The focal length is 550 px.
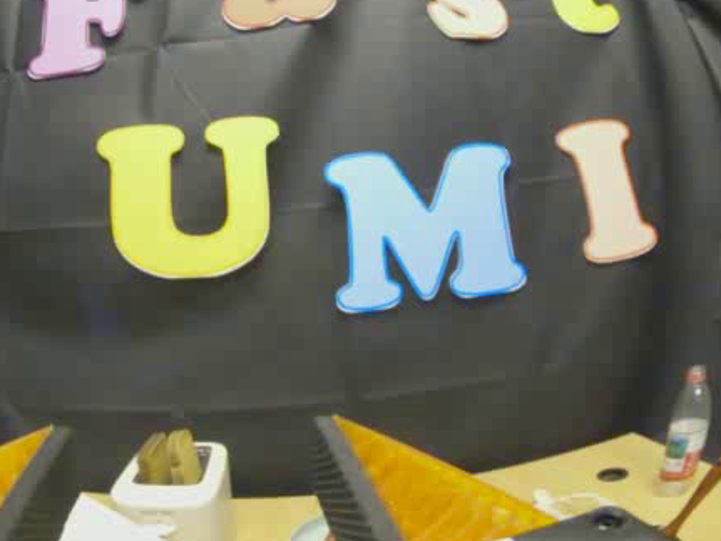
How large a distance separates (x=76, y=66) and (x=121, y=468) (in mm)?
1026

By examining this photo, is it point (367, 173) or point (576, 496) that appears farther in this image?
point (367, 173)

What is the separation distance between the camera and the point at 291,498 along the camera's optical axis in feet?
3.11

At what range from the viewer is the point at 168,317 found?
0.97 m

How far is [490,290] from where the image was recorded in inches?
39.99

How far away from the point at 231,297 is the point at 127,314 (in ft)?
0.68

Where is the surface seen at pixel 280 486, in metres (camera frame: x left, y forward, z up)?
(0.125, 0.981, -0.488)

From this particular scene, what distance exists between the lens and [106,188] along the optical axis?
0.98 m

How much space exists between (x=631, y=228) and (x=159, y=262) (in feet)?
3.12

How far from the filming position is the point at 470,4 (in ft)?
3.55

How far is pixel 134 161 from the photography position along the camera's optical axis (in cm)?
98.3

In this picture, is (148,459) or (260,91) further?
(260,91)

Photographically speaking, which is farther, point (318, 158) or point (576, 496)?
point (318, 158)

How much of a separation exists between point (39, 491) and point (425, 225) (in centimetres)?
94.4

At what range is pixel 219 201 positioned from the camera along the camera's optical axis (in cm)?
99.9

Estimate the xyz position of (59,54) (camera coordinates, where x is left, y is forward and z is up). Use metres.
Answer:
(0.688, 1.013, 0.581)

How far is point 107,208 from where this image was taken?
0.97m
